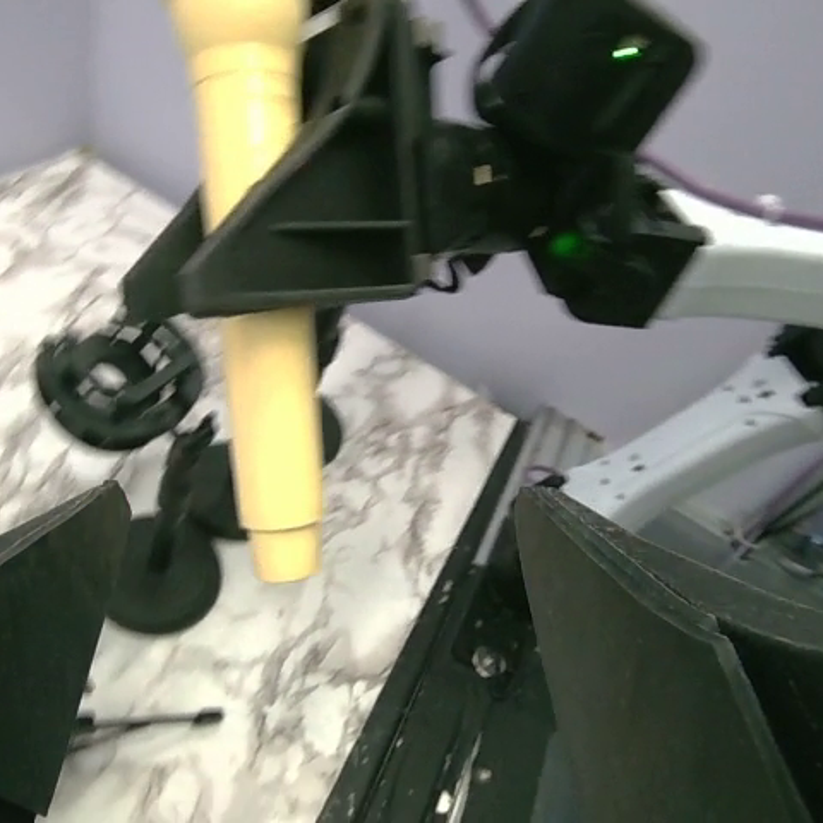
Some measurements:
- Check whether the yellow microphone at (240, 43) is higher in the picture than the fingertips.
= yes
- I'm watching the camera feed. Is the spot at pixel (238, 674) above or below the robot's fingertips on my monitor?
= below
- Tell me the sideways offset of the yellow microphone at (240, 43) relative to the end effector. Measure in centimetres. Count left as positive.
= +2.9
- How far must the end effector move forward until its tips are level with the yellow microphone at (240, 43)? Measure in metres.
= 0.144
